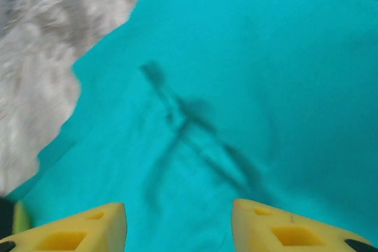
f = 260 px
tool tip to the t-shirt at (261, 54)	12 cm.
